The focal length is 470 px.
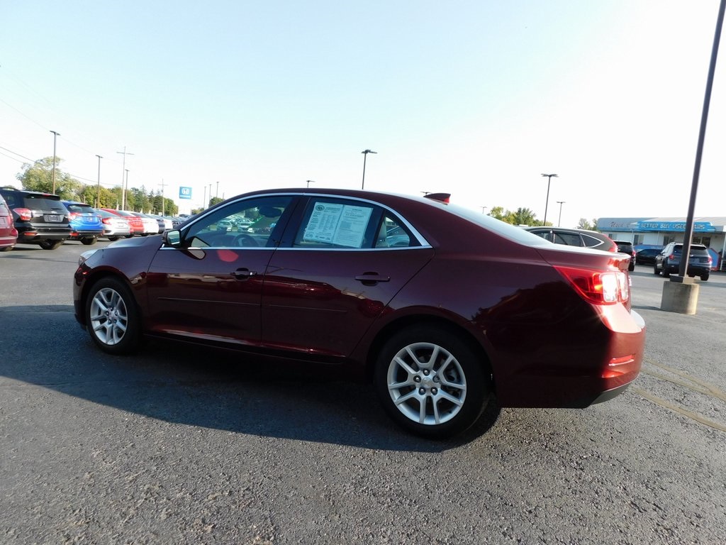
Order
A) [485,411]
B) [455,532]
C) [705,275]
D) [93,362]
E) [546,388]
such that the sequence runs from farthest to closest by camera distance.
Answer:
[705,275]
[93,362]
[485,411]
[546,388]
[455,532]

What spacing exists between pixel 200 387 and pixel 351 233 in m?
1.67

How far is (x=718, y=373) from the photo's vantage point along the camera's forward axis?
4.83 metres

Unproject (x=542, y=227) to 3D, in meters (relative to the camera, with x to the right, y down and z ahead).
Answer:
(4.77, -1.19, 12.48)

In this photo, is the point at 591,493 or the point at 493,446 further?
the point at 493,446

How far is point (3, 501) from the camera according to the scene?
6.95 feet

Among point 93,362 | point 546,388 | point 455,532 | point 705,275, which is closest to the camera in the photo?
point 455,532

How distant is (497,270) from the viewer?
278 centimetres

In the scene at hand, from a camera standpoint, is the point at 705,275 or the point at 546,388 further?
the point at 705,275

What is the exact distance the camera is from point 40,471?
93.0 inches

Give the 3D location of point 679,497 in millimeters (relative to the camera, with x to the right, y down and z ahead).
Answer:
(1636, 1163, 2430)

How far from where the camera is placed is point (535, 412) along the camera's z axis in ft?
11.4

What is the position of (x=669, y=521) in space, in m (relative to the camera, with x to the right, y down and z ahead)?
(1.45, 1.18, 2.22)

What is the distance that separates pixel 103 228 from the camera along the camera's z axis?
18234 millimetres

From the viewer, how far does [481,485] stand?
8.04 ft

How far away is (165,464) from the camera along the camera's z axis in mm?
2490

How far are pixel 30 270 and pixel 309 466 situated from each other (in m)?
9.76

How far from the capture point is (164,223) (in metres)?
34.4

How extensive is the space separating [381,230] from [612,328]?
60.3 inches

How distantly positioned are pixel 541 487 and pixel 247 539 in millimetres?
1507

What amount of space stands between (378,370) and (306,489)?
905mm

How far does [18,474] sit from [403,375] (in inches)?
82.9
